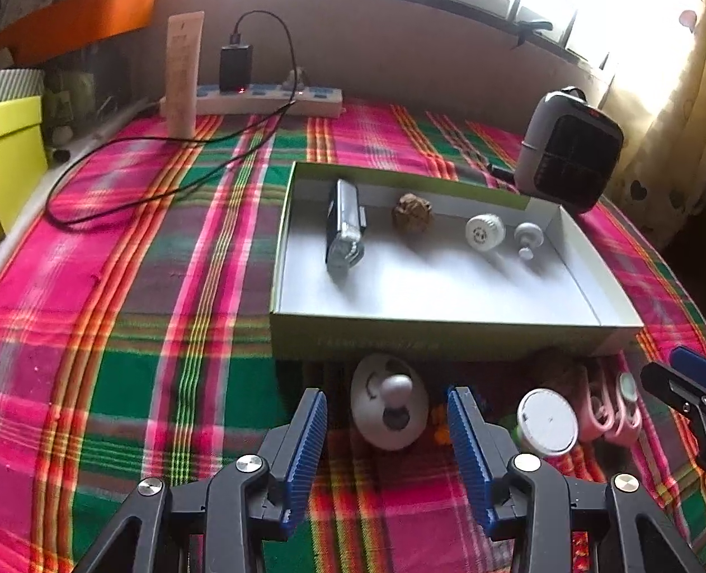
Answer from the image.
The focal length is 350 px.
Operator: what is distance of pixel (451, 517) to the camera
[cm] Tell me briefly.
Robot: About 12.0 centimetres from the camera.
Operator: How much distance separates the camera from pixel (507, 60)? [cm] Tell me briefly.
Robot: 51.2 centimetres, roughly.
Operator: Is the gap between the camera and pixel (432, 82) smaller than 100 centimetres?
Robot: Yes.
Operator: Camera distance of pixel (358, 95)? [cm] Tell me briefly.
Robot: Pixel (358, 95) sits about 53.8 centimetres away.
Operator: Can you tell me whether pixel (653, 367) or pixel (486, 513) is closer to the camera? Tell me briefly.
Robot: Pixel (486, 513), by the look of it.
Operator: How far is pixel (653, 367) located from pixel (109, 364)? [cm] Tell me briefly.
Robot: Approximately 29.1 centimetres.
